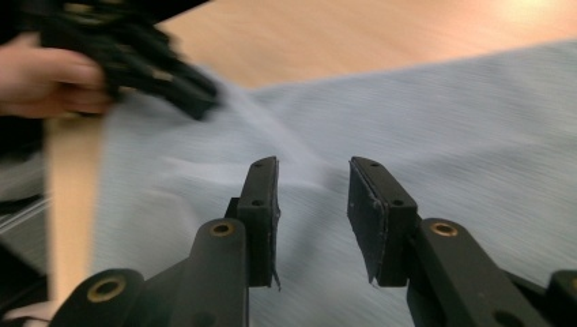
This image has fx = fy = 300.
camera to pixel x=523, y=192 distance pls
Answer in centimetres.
17.0 centimetres
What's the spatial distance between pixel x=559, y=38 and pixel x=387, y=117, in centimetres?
16.8 centimetres
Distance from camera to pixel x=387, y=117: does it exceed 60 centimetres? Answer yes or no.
No
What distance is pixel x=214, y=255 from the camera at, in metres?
0.062 metres
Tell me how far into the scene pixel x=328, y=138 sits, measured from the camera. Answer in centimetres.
22.2 centimetres
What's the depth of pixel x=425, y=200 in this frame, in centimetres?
17.8 centimetres
